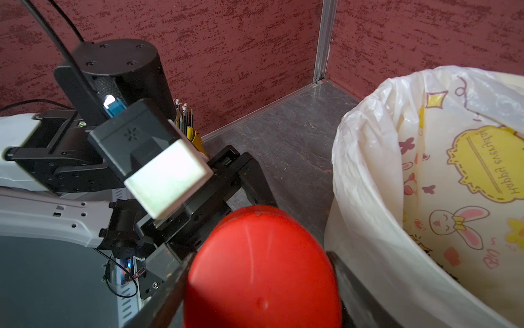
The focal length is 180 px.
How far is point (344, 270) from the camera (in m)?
0.082
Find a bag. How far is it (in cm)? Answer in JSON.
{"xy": [424, 228], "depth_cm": 31.2}
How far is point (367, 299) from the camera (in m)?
0.067
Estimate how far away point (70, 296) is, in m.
0.397
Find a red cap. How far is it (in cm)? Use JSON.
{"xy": [262, 280], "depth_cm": 7.2}
